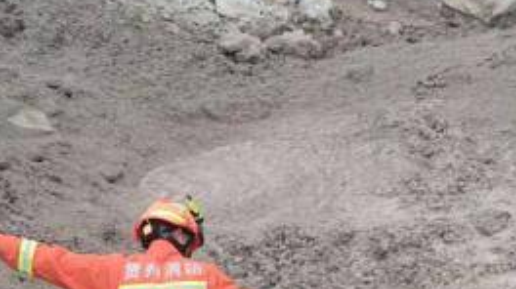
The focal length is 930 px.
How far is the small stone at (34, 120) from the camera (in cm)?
773.0
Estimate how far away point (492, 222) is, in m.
5.96
